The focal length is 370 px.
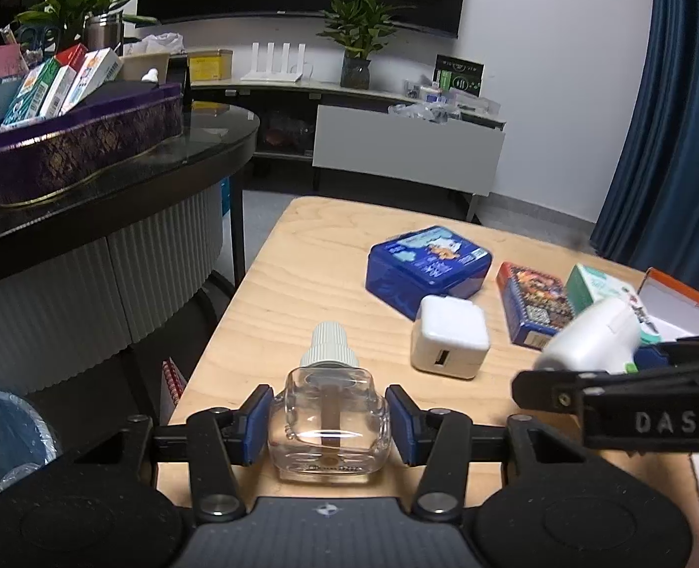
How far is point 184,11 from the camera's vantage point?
1.19 m

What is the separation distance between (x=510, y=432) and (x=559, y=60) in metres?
1.78

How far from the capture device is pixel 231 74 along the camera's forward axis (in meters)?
1.39

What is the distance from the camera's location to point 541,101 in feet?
4.47

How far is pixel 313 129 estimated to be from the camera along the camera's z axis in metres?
1.26

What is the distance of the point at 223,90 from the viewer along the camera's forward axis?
1165mm

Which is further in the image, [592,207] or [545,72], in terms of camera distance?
[592,207]

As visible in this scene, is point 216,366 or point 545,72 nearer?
point 216,366

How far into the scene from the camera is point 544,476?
0.06 m

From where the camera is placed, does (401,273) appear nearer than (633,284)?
Yes

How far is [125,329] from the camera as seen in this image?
14.26 inches

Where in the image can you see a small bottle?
[330, 417]

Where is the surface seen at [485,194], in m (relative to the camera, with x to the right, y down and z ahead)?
(0.468, -0.313, 1.197)

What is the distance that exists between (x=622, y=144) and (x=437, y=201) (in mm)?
1034

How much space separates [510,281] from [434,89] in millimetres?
1219

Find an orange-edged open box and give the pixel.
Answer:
(679, 313)

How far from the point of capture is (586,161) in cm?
146.7

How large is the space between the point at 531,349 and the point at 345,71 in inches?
50.80

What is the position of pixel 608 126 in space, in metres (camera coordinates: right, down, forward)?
(1.234, -0.766, 1.332)
